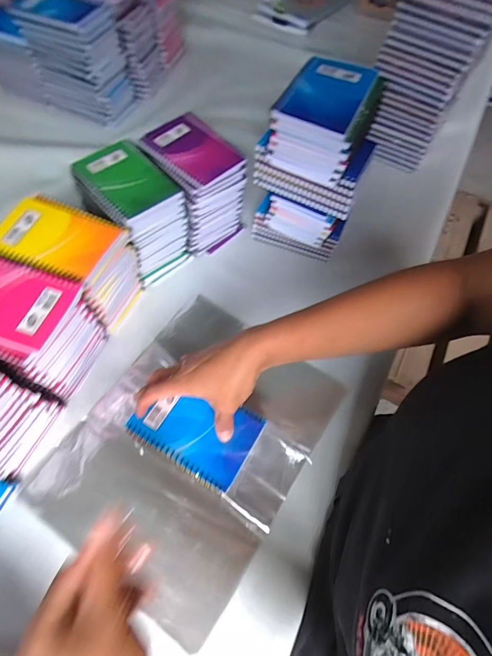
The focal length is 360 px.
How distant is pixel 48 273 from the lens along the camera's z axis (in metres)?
0.37

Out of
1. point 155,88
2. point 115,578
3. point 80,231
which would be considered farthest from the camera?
point 155,88

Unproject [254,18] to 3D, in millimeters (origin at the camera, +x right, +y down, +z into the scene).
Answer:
(21, -804, 925)

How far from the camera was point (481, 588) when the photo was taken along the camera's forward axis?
155 millimetres

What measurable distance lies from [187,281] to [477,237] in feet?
4.94

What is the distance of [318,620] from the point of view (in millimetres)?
351

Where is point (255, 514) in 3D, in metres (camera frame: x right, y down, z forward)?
(0.011, 0.211, 0.404)

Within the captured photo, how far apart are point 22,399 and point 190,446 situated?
0.574 ft

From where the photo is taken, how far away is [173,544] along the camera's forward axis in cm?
38.6

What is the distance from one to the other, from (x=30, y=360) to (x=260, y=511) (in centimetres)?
29.1

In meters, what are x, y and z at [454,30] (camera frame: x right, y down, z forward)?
(0.290, -0.415, 0.496)

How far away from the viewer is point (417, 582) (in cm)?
18.0

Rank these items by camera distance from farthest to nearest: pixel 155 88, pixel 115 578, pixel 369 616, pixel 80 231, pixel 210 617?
pixel 155 88 → pixel 80 231 → pixel 210 617 → pixel 115 578 → pixel 369 616

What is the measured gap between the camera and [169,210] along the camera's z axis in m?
0.46

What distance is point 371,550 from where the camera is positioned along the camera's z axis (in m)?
0.23

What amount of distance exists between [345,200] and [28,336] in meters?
0.38

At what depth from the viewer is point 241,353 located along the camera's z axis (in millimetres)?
325

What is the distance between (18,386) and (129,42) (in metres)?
0.67

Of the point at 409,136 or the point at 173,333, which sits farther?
the point at 409,136

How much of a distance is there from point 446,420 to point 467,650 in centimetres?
11.9

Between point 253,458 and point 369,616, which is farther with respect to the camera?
point 253,458

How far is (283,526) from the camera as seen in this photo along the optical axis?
397mm

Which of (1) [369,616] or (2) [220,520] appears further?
(2) [220,520]
